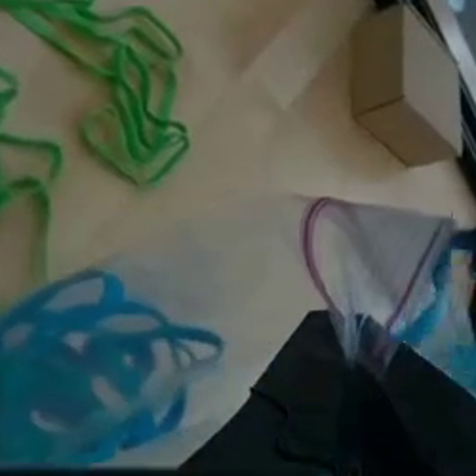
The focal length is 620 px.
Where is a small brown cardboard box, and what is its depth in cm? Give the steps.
Location: (406, 75)
Opposite edges: (401, 6), (408, 164)
Size in the image = sqrt((408 - 401)**2 + (164 - 6)**2) = 158 px
Actual size ~ 13.9 cm
Distance = focal length * actual size / size in the image = 620 * 13.9 / 158 = 54.5 cm
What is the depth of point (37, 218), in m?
0.289
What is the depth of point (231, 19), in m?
0.431
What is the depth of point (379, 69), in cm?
52.6
